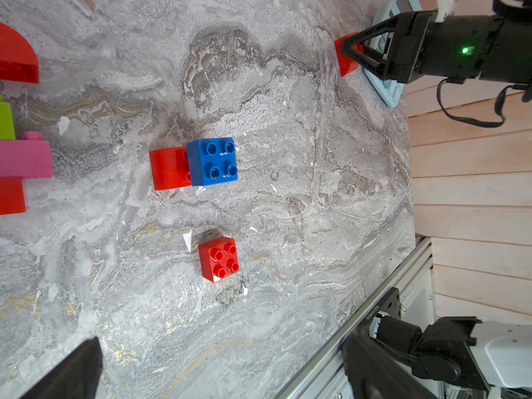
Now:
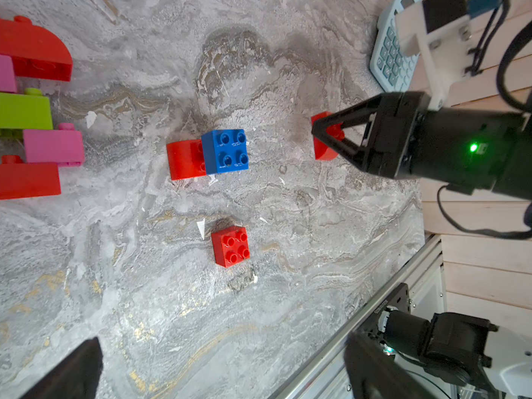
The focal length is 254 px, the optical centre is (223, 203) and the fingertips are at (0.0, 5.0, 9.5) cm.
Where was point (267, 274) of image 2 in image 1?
[257, 285]
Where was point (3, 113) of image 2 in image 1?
out of view
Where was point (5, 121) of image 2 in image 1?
out of view
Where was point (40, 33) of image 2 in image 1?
out of view
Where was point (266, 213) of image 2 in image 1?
[256, 222]
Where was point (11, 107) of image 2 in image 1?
out of view
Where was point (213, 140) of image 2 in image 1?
[199, 150]
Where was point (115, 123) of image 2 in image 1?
[91, 130]
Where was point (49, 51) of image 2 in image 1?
[9, 50]
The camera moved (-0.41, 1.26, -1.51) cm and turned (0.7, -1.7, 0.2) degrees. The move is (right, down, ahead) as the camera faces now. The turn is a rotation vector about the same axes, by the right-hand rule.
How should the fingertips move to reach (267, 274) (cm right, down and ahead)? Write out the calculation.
Match in image 1: (257, 285)
Lens distortion: small
Without the rotation = (257, 285) rotated by (-0.7, 1.7, -0.2) degrees = (265, 289)
Parallax in y = 289 − 274 = 15 px
Pixels from centre = 289 − 203 = 86 px
Depth = (focal length × move down − pixels from centre × move ahead) / parallax = (254 × 1.26 − 86 × (-1.51)) / 15 = (320.04 − (-129.86)) / 15 = 449.9 / 15 = 30.0 cm
Right of the camera ≈ 5.2 cm
Down from the camera ≈ 7.7 cm
Offset = (right, down, depth) − fingertips = (5.2, 7.7, 30.0) − (0.0, 5.0, 9.5) = (5.2, 2.7, 20.5) cm
Between the fingers? no
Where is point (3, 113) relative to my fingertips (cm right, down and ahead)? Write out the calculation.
Match in image 1: out of view, so can't triangulate
Depth ≈ 14.8 cm
Right of the camera ≈ -12.9 cm
Down from the camera ≈ -5.0 cm
Offset = (right, down, depth) − fingertips = (-12.9, -5.0, 14.8) − (0.0, 5.0, 9.5) = (-12.9, -10.0, 5.3) cm
Between the fingers? no
